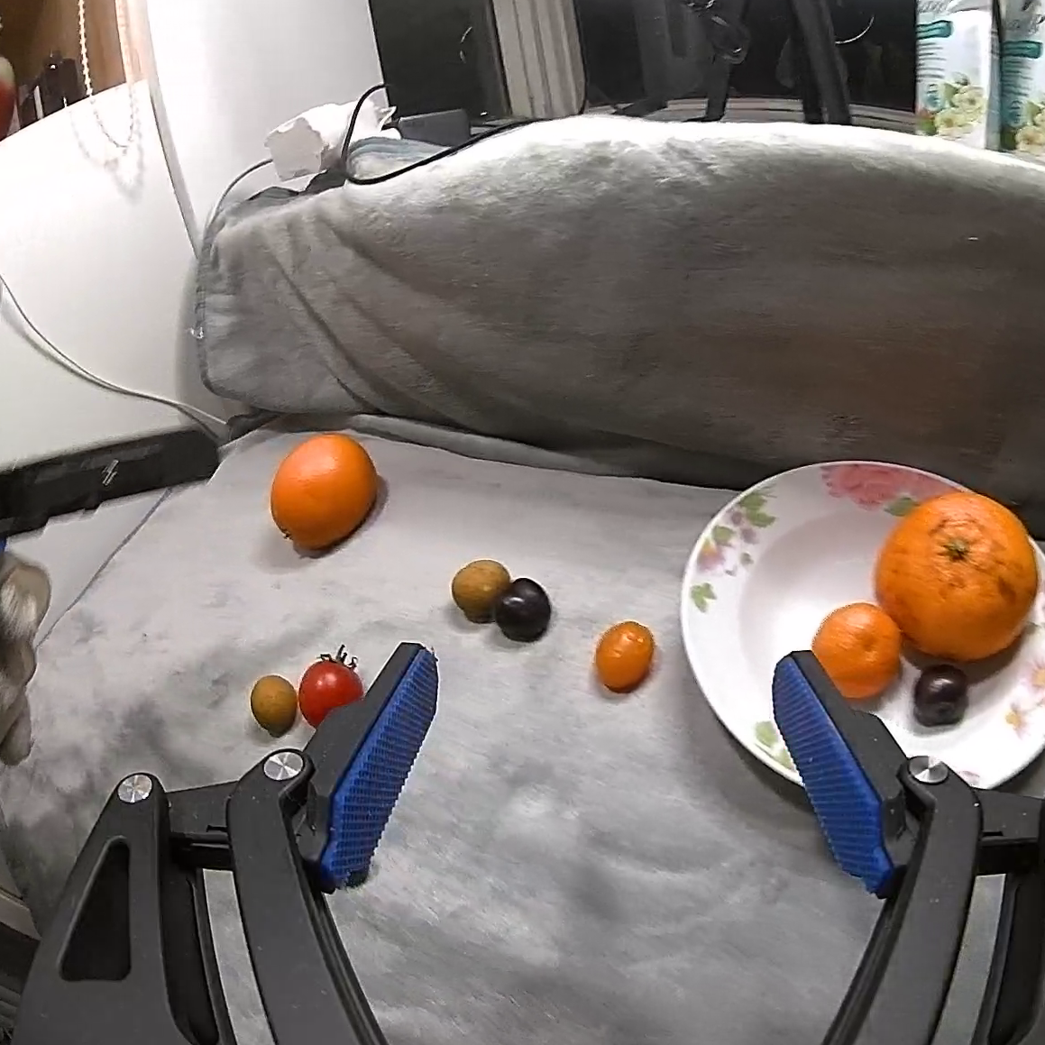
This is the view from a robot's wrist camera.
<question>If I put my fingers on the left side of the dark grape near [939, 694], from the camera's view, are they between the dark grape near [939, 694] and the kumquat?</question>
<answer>yes</answer>
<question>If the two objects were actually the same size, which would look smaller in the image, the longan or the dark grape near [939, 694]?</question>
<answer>the longan</answer>
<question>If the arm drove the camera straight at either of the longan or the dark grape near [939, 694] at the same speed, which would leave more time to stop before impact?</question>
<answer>the longan</answer>
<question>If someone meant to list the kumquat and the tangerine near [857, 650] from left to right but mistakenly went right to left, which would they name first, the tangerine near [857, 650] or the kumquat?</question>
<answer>the tangerine</answer>
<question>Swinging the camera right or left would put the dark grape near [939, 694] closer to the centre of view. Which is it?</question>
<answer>right</answer>
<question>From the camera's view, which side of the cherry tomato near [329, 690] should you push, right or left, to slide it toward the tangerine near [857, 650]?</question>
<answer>left</answer>
